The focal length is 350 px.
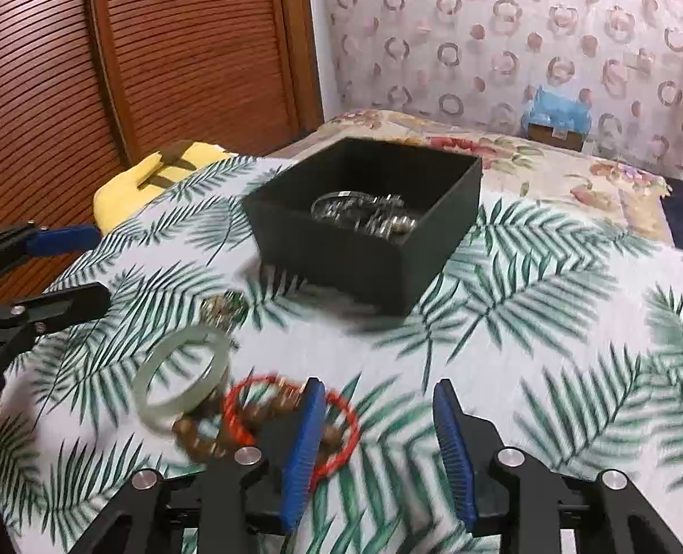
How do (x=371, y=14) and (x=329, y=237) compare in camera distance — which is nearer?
(x=329, y=237)

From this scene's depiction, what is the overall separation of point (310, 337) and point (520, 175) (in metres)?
0.995

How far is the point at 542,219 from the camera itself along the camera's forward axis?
264mm

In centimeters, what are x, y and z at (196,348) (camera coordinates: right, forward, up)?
(-9.7, 21.7, -4.5)

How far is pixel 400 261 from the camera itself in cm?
17.9

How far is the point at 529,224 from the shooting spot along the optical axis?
261 millimetres

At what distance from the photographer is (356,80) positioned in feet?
6.756

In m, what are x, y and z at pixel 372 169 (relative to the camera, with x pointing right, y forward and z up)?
(0.026, 0.303, 0.095)

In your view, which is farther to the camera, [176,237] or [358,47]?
[358,47]

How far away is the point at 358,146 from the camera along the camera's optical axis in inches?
11.83

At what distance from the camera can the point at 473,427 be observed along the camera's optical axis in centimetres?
8.5

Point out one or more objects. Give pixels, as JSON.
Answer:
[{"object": "red bracelet", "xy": [353, 432]}, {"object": "slatted wooden door", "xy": [66, 31]}]

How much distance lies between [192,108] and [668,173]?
2259 mm

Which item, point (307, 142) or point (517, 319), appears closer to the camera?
point (517, 319)

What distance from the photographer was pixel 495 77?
1613 mm

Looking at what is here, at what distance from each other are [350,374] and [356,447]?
4.3 cm

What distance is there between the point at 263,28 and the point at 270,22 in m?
0.044

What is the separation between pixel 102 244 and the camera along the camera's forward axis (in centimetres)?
37.1
